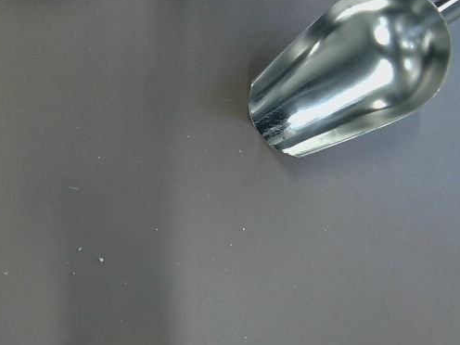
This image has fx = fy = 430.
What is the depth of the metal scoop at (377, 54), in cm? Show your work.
Actual size ≈ 9.7 cm
Edge pixels: (341, 0), (415, 110)
Size in pixels = √((415 - 341)² + (110 - 0)²) = 133 px
Depth = focal length · actual size / size in pixels = 430 · 9.7 / 133 = 31.4 cm
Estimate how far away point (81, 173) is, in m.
0.348
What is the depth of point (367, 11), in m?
0.308
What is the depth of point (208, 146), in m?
0.345
